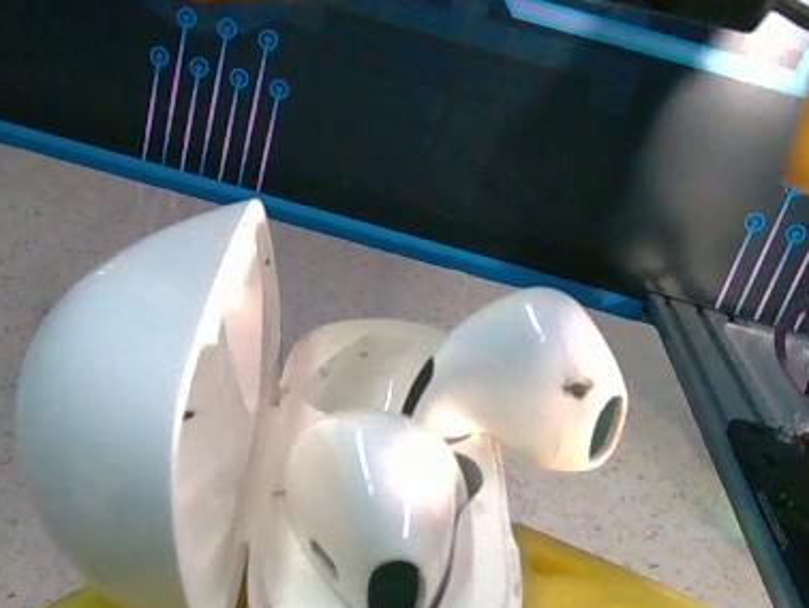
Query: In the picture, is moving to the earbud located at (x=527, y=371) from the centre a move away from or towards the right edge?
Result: towards
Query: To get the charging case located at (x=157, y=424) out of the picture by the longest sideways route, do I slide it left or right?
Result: right
